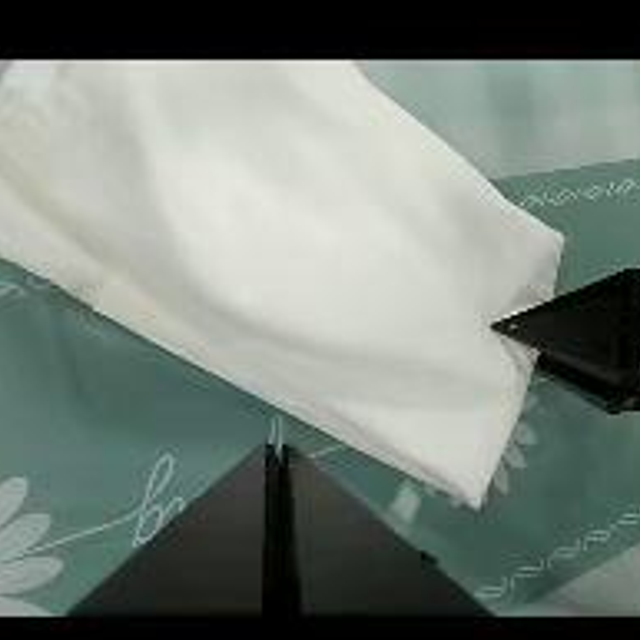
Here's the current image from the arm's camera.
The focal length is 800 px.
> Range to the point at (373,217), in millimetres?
Around 456 mm
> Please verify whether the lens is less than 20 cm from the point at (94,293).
No
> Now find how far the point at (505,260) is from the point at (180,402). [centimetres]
Around 22.1 cm
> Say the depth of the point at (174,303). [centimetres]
Around 39.0 cm
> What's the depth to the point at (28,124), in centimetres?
Around 36.2 cm
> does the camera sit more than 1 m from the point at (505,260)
No
